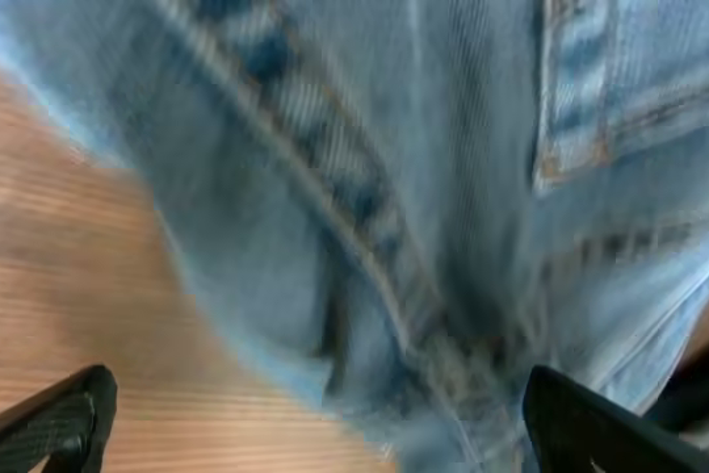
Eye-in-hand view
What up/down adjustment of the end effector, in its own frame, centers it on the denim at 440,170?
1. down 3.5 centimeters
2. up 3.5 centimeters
2.
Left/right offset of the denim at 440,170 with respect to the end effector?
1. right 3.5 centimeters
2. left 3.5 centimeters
1.
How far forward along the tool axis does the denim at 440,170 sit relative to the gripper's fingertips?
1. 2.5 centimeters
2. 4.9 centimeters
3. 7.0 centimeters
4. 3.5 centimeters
2.
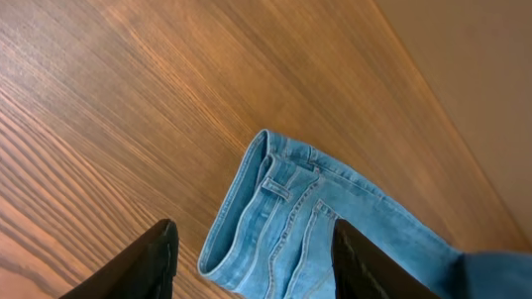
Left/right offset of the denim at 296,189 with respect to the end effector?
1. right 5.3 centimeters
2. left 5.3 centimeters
1.
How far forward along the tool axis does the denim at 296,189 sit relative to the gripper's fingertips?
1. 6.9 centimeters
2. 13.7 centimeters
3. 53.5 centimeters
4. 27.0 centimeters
4.
